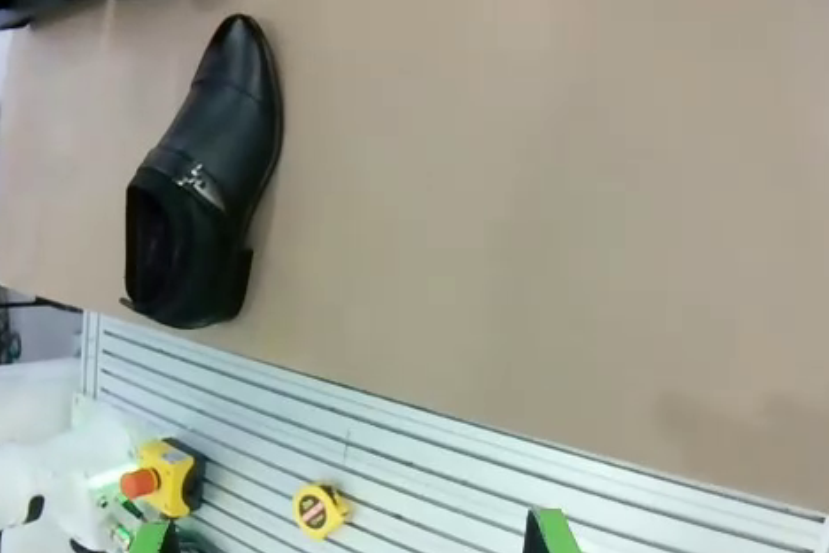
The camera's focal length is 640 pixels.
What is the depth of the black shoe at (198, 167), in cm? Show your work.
True span ≈ 10.1 cm
Edge pixels: (147, 155), (264, 184)
Span in pixels = √((264 − 147)² + (184 − 155)²) = 121 px
Depth = focal length × true span ÷ span in pixels = 640 × 10.1 ÷ 121 = 53.4 cm
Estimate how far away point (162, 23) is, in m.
0.607
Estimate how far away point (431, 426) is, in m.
0.621
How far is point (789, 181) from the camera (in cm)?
30.5
